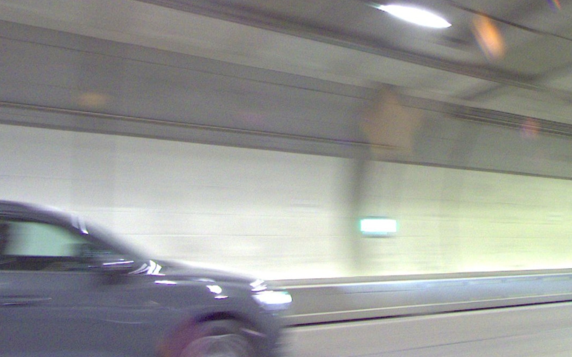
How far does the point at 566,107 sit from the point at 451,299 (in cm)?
902

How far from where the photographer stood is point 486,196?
52.7 feet

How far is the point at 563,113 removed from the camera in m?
15.4

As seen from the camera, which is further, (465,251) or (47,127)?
(465,251)

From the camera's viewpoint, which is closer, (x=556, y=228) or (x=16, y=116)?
(x=16, y=116)

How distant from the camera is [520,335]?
7.00m

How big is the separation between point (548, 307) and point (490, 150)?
276 inches

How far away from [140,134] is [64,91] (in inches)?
62.9

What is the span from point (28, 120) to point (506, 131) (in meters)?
12.4

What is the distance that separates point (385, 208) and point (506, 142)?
4523 mm

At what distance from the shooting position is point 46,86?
10.1 m

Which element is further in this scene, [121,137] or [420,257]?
[420,257]

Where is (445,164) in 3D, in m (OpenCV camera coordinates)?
(4.59, -0.39, 15.07)

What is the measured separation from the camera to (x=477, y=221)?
15987mm

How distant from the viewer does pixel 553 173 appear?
17.4m

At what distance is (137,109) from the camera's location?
36.0 ft

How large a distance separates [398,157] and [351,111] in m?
2.12

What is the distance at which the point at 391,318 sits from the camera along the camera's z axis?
8120 mm

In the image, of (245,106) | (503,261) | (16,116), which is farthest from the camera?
(503,261)

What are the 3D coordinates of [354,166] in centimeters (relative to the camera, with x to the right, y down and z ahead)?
(180, -28, 1372)

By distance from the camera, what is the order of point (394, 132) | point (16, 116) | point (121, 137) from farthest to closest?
point (394, 132) > point (121, 137) > point (16, 116)

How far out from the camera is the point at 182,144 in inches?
456

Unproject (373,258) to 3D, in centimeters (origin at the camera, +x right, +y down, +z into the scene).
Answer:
(234, 206, 1388)
